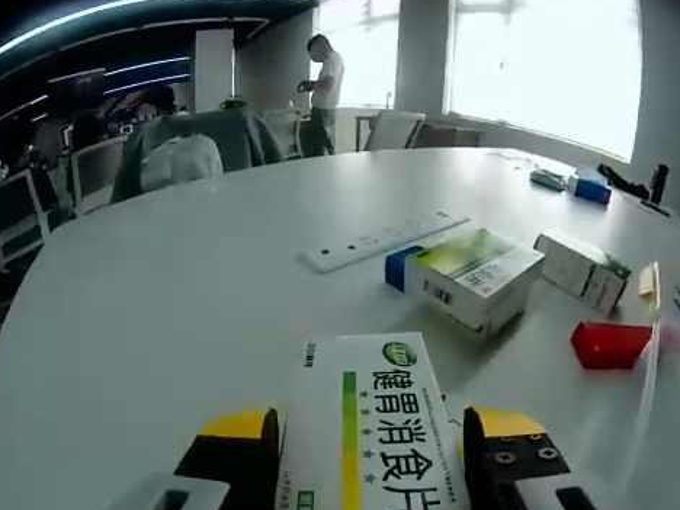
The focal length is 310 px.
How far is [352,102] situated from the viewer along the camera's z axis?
3701 mm

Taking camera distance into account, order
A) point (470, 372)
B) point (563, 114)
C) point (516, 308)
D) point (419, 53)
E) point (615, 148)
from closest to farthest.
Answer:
point (470, 372), point (516, 308), point (615, 148), point (563, 114), point (419, 53)

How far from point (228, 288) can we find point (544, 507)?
315 millimetres

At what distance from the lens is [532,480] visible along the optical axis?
0.051 m

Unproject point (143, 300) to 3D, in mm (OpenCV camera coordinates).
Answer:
(-220, 46, 289)

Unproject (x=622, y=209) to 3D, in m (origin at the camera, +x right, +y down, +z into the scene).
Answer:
(0.895, -0.164, 0.671)

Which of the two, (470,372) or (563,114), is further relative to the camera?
(563,114)

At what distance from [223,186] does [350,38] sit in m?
3.841

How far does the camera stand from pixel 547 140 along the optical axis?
190.2cm

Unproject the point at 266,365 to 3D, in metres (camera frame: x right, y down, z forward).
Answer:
(-0.057, 0.082, 0.218)

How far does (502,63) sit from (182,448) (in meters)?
2.970

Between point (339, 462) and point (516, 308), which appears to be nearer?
point (339, 462)

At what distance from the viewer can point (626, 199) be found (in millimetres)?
832

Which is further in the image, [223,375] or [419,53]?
[419,53]

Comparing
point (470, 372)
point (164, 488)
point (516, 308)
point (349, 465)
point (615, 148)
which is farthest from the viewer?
point (615, 148)

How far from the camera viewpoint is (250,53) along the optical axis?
203.60 inches

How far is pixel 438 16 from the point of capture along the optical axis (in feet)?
7.437

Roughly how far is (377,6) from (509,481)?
164.15 inches

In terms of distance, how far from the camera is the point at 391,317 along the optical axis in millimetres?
266

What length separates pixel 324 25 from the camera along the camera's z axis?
3.678 metres

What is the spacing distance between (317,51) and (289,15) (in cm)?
251.3

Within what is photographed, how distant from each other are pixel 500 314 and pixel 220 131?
3.595ft

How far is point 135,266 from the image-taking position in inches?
13.92
